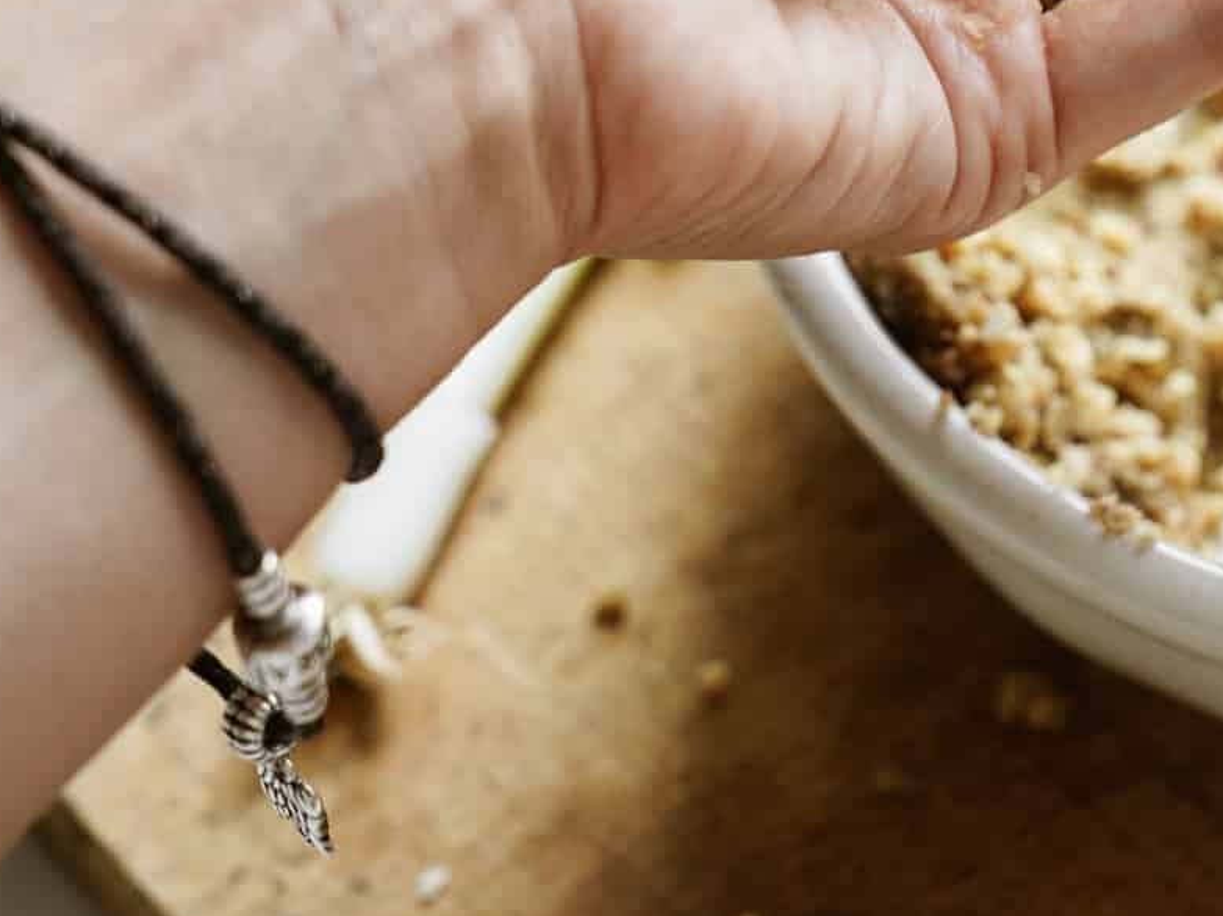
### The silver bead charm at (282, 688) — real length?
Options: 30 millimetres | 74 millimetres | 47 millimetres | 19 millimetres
30 millimetres

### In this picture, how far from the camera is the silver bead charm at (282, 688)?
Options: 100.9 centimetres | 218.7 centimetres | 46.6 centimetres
46.6 centimetres

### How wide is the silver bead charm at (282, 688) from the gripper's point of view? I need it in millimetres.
10 millimetres

